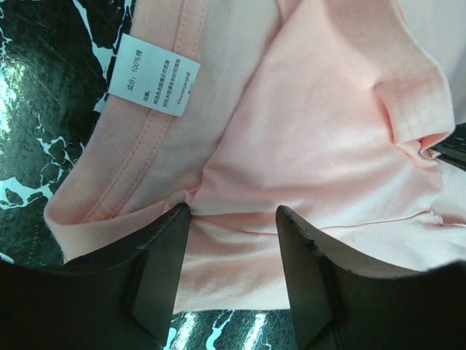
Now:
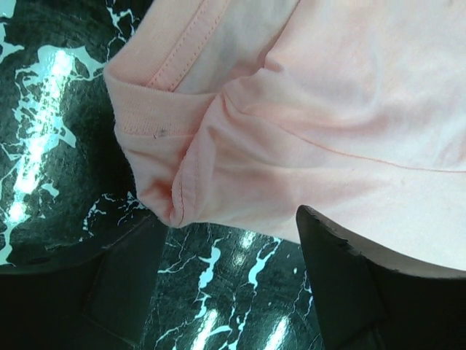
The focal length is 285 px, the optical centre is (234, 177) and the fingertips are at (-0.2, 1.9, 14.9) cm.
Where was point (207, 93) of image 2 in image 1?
[155, 203]
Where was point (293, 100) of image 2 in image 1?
[234, 199]
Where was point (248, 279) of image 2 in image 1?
[206, 348]
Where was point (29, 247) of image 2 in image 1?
out of view
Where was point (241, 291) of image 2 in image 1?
out of view
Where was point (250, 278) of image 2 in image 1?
[208, 347]
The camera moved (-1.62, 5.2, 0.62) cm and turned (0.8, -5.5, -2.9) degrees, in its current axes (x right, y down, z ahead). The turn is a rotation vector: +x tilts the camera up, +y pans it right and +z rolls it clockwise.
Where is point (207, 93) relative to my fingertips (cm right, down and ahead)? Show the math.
Same point in image 1: (155, 203)
Lens distortion: small
Without the rotation = (155, 203) rotated by (-0.8, 5.5, 2.9) degrees = (182, 203)
Parallax in y = 203 - 93 = 110 px
Pixels from centre = 203 - 177 = 26 px
Depth = (focal length * move down - pixels from centre * move ahead) / parallax = (285 * 5.2 - 26 * 0.62) / 110 = (1482 - 16.12) / 110 = 1465.88 / 110 = 13.3 cm
Right of the camera = (x - centre x) * depth / focal length = (207 - 234) * 13.3 / 285 = -1.3 cm
Down from the camera = (y - centre y) * depth / focal length = (93 - 177) * 13.3 / 285 = -3.9 cm
From the fingertips = (right, down, depth) - fingertips = (-1.3, -3.9, 13.3) - (-0.2, 1.9, 14.9) = (-1.1, -5.8, -1.6) cm
Would closing now pinch that exact spot? no
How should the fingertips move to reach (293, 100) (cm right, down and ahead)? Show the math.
Same point in image 1: (234, 199)
Lens distortion: small
Without the rotation = (234, 199) rotated by (-0.8, 5.5, 2.9) degrees = (260, 204)
Parallax in y = 204 - 100 = 104 px
Pixels from centre = 204 - 177 = 27 px
Depth = (focal length * move down - pixels from centre * move ahead) / parallax = (285 * 5.2 - 27 * 0.62) / 104 = (1482 - 16.74) / 104 = 1465.26 / 104 = 14.1 cm
Right of the camera = (x - centre x) * depth / focal length = (293 - 234) * 14.1 / 285 = 2.9 cm
Down from the camera = (y - centre y) * depth / focal length = (100 - 177) * 14.1 / 285 = -3.8 cm
From the fingertips = (right, down, depth) - fingertips = (2.9, -3.8, 14.1) - (-0.2, 1.9, 14.9) = (3.1, -5.7, -0.8) cm
Would closing now pinch that exact spot? no
